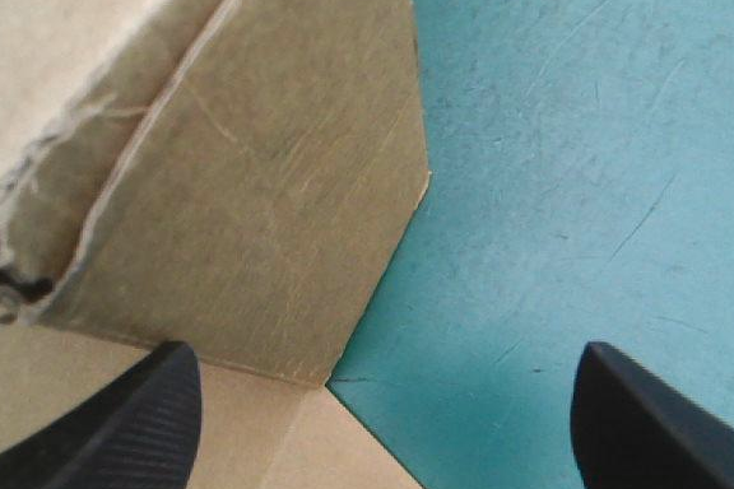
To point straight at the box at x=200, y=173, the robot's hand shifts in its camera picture up.
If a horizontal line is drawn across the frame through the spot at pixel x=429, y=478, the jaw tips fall above it.
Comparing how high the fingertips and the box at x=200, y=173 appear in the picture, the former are lower.
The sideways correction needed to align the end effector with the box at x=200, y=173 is 1.2 inches to the left.
